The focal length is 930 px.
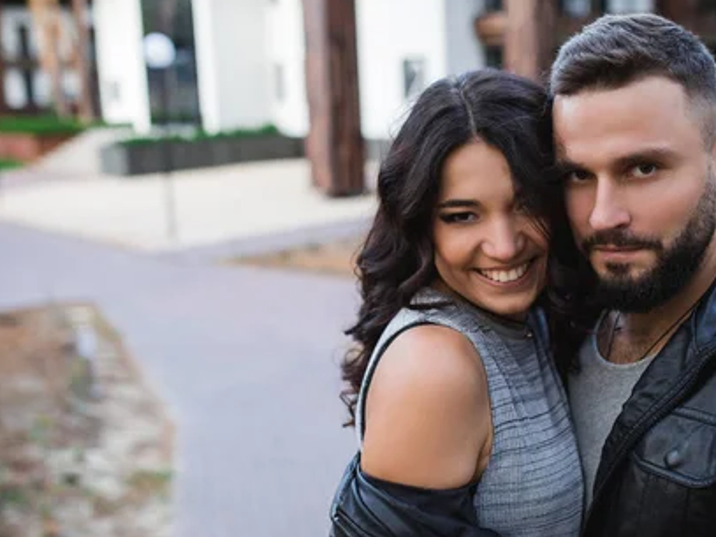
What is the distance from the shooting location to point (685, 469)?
1527mm

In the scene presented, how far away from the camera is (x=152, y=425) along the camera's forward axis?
6.97 meters

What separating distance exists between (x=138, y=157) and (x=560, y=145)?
2739 centimetres

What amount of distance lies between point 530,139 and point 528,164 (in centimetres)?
5

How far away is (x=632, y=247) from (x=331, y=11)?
1772 centimetres

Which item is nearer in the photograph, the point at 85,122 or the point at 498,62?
the point at 498,62

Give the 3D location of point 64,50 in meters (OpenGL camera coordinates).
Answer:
(-14.48, 10.78, -47.47)

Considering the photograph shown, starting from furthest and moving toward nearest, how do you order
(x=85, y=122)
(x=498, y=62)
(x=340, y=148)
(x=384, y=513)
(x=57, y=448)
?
1. (x=85, y=122)
2. (x=498, y=62)
3. (x=340, y=148)
4. (x=57, y=448)
5. (x=384, y=513)

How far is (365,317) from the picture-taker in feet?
6.58

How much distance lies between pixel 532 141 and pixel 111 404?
6191 millimetres

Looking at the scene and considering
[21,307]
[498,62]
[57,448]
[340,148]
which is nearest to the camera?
[57,448]

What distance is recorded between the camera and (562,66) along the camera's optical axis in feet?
5.82

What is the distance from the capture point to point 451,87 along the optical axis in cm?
182

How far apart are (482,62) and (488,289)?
24.1m

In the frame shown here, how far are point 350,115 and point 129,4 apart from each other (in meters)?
21.0

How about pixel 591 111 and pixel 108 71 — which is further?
pixel 108 71

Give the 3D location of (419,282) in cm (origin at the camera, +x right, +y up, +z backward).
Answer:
(12, -3, -184)

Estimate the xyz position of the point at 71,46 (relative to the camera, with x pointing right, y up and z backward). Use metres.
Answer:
(-13.82, 10.72, -46.42)

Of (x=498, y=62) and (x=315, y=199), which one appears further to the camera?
(x=498, y=62)

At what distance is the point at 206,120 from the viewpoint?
104ft

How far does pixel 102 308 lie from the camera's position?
10.7 m

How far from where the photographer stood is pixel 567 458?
1.79 meters

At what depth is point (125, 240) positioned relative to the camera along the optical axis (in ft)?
52.9
